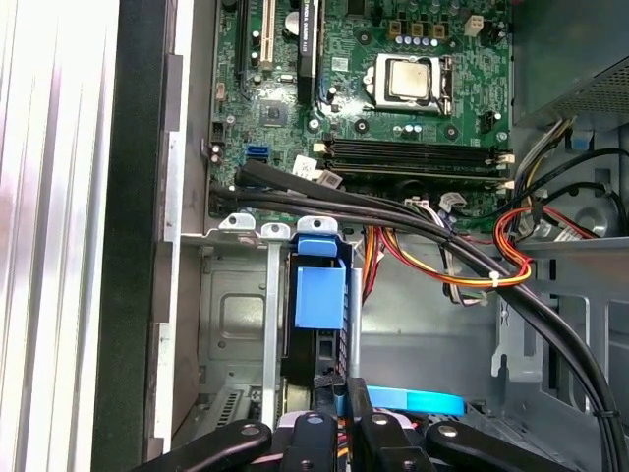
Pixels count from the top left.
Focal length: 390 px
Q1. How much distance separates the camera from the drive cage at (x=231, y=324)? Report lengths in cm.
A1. 31.2 cm, roughly.

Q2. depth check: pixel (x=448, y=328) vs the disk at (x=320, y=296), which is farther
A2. pixel (x=448, y=328)

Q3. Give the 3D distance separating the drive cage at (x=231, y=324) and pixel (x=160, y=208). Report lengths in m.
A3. 0.181 m

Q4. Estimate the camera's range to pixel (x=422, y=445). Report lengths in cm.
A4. 10.3 cm, roughly.

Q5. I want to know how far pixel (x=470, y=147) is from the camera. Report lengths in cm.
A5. Looks like 31.4 cm.

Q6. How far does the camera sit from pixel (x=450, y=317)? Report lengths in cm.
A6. Maybe 32.8 cm.

